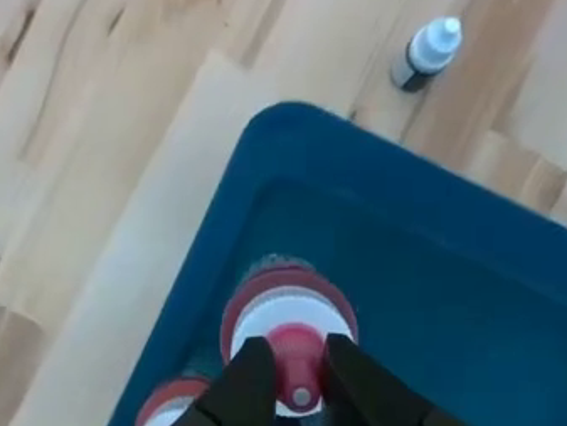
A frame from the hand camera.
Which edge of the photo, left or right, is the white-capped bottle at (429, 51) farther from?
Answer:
Left
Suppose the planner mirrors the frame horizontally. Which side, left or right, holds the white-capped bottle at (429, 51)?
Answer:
Left
